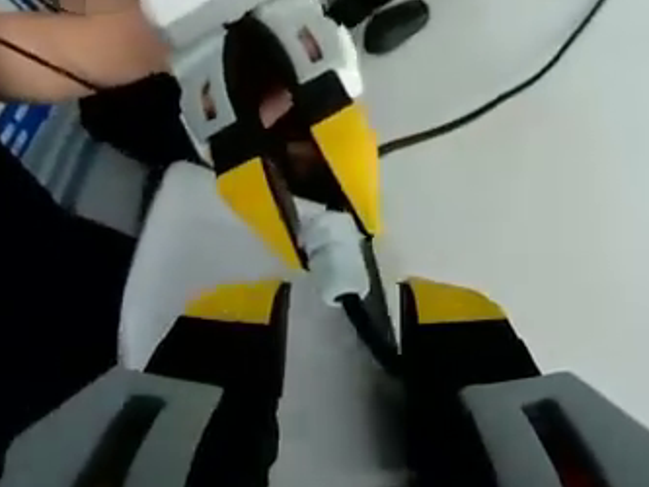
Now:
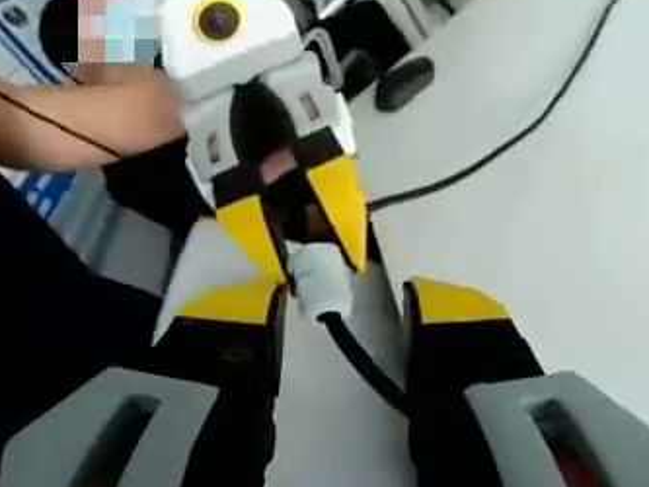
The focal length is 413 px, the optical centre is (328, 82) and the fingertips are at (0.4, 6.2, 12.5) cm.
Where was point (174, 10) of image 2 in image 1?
out of view
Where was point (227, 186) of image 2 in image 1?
[226, 148]
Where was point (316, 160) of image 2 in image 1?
[321, 112]
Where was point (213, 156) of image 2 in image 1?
[208, 112]
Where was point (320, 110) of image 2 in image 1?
[323, 50]
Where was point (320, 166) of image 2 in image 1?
[325, 119]
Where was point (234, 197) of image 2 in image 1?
[235, 162]
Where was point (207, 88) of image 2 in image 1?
[192, 33]
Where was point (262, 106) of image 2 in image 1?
[256, 44]
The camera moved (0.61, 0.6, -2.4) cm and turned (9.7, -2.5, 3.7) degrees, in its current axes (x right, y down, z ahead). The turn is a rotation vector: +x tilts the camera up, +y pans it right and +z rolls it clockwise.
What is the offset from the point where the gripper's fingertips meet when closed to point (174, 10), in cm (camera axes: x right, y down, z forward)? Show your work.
Same point in image 1: out of view, so can't triangulate
Estimated depth ≈ 19.4 cm
Right of the camera ≈ -7.7 cm
Down from the camera ≈ -3.6 cm
From the fingertips = (right, down, depth) - fingertips = (-7.7, -3.6, 19.4) - (0.4, 6.2, 12.5) = (-8.1, -9.8, 6.9) cm
Between the fingers? no
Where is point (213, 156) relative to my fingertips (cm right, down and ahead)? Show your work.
Same point in image 1: (208, 112)
Lens distortion: too large to triangulate
Estimated depth ≈ 19.9 cm
Right of the camera ≈ -5.7 cm
Down from the camera ≈ 3.7 cm
From the fingertips = (right, down, depth) - fingertips = (-5.7, 3.7, 19.9) - (0.4, 6.2, 12.5) = (-6.1, -2.5, 7.4) cm
Between the fingers? no
